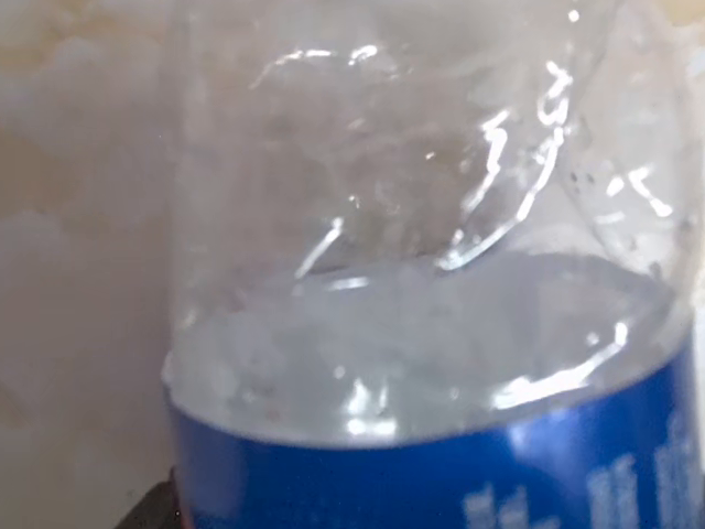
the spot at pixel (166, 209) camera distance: 10.3 centimeters
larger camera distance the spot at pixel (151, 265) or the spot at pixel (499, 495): the spot at pixel (151, 265)
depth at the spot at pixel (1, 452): 10.8 centimeters
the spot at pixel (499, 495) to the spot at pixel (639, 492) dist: 1.2 centimeters
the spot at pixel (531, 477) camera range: 5.8 centimeters
